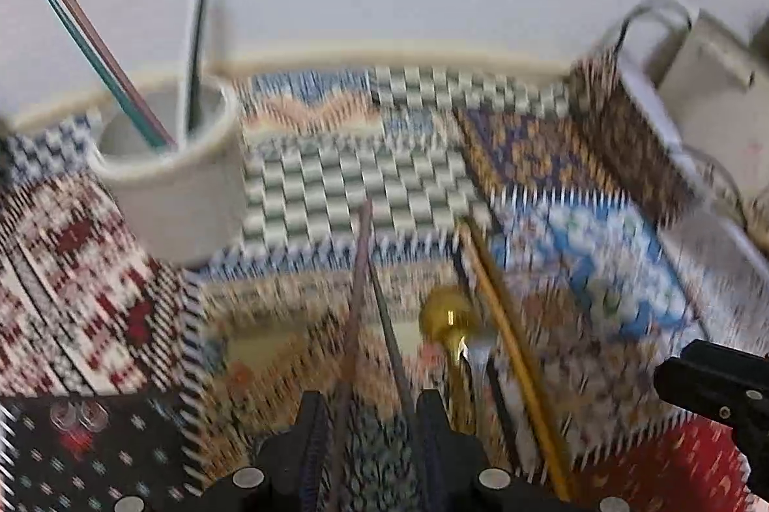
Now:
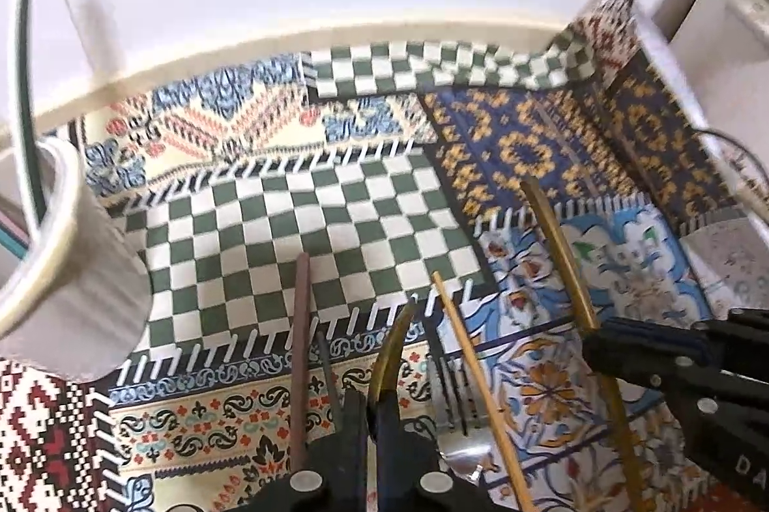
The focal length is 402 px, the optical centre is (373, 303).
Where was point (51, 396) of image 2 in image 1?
[144, 276]
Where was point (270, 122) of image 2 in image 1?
[343, 115]
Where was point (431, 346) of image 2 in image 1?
[455, 269]
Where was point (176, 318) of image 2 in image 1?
[267, 228]
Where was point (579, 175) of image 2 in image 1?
[573, 175]
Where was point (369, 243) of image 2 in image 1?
[415, 200]
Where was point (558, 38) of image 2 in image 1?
[563, 76]
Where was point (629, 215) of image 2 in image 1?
[612, 206]
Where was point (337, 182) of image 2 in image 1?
[392, 159]
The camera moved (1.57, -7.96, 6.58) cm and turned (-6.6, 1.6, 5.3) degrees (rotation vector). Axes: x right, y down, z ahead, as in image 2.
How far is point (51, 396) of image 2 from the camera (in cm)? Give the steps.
Same point in image 1: (144, 276)
Lens distortion: too large to triangulate
Depth ≈ 16.2 cm
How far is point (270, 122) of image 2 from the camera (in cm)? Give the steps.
Same point in image 1: (343, 115)
Lens distortion: too large to triangulate
Depth ≈ 24.0 cm
